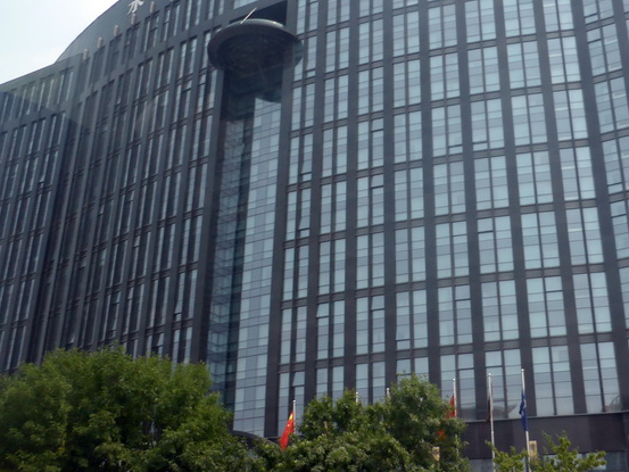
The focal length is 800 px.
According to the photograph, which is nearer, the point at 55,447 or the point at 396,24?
the point at 55,447

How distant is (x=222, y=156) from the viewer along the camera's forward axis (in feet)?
259

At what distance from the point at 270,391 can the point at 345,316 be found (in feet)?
28.3

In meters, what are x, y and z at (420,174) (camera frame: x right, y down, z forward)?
(8.93, -5.18, 67.08)

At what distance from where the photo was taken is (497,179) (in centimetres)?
6362

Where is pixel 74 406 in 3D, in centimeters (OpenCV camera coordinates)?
(-1063, 760, 3733)

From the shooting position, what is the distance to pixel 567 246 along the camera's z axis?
2348 inches

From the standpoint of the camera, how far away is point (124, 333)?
3060 inches

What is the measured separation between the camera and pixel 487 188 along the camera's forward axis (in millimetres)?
63661

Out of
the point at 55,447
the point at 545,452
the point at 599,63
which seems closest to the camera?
the point at 55,447

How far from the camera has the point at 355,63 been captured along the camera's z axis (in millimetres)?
74549

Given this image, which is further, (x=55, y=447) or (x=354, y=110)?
(x=354, y=110)

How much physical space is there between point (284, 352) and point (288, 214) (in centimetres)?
1260

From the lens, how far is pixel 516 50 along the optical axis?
2644 inches

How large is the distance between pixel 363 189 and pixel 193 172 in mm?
19092

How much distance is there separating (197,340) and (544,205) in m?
31.4

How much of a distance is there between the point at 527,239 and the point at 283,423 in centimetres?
2407

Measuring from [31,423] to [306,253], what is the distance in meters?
36.6

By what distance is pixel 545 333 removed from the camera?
190ft

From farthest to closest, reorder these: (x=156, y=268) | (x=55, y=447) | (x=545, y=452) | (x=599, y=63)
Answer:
(x=156, y=268), (x=599, y=63), (x=545, y=452), (x=55, y=447)

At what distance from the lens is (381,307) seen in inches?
2532

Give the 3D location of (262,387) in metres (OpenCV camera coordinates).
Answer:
(-4.21, 12.43, 67.22)

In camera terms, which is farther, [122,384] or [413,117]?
[413,117]
